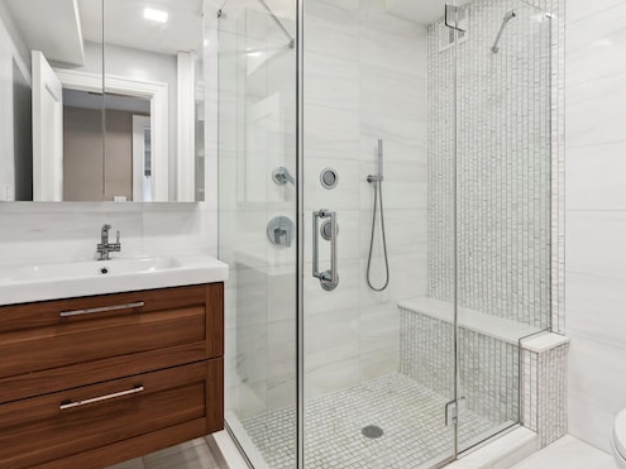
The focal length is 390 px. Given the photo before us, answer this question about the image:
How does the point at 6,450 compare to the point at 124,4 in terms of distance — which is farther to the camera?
the point at 124,4

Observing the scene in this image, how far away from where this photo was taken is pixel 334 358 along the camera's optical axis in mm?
1680

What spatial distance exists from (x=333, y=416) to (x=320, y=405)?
9 cm

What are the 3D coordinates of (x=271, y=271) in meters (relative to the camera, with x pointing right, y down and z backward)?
(-0.16, 0.14, -1.56)

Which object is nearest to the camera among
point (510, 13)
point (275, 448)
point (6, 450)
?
point (6, 450)

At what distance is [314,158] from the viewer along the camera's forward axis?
4.78ft

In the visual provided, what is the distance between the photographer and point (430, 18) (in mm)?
1617

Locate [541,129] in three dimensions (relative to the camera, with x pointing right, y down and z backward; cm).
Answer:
(118, -54, -195)

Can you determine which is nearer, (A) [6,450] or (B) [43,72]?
(A) [6,450]

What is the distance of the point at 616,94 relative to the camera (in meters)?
1.68

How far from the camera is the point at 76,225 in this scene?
5.67ft

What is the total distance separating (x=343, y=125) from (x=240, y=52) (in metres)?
0.59

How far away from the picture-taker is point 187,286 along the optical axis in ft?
4.87

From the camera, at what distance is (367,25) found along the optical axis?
62.5 inches

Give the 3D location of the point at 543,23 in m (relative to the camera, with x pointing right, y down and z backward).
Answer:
(1.18, -1.08, -1.92)

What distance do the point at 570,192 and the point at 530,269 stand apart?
1.42 ft

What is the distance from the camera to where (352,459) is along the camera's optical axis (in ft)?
5.21

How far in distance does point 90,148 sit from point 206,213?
0.56 m

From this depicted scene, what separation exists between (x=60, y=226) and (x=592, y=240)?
238cm

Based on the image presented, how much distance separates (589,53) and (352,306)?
1.64 meters

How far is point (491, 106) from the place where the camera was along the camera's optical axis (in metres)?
1.83

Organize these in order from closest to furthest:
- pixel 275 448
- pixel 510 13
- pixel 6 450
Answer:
pixel 6 450 → pixel 275 448 → pixel 510 13

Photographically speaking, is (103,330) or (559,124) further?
(559,124)
